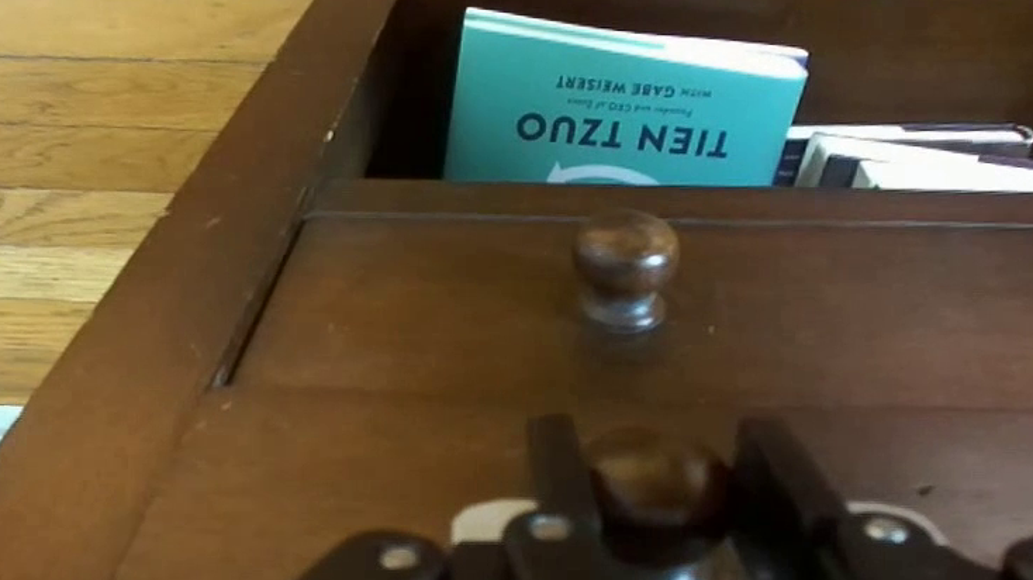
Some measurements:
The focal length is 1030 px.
If they were exactly equal in size, which would fill more of the frame: the teal book or the round knob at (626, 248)?
Answer:
The round knob
Suppose we store range-from-camera for the round knob and the teal book. Which gets the maximum of the two ranges, the teal book or the round knob?
Answer:
The teal book
